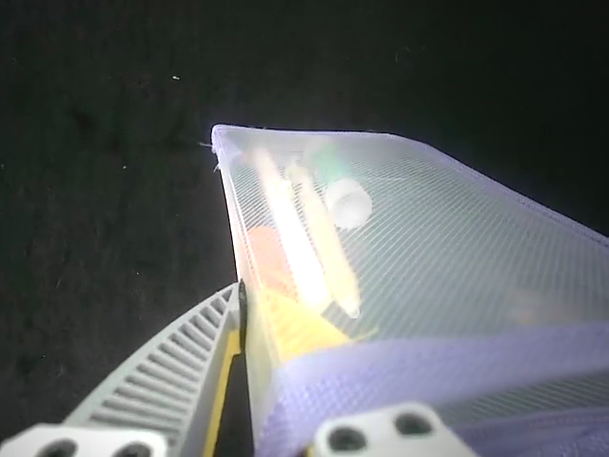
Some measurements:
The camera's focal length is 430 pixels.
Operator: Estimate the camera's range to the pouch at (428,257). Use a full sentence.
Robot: The pouch at (428,257) is at a depth of 21.4 cm.
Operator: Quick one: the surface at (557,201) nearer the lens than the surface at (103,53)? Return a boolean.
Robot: False
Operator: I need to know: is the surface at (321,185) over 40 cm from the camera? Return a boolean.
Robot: False
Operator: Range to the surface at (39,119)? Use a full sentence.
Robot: The z-distance from the camera to the surface at (39,119) is 25.0 cm.
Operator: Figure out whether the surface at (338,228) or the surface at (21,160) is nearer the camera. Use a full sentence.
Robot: The nearer to the camera, of the surface at (21,160) and the surface at (338,228), is the surface at (338,228).
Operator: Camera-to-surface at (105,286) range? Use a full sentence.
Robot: Seen from the camera, the surface at (105,286) lies at a depth of 26.6 cm.
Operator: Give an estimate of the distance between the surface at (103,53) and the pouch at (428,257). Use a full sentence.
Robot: The direct distance between the surface at (103,53) and the pouch at (428,257) works out to 21.3 cm.
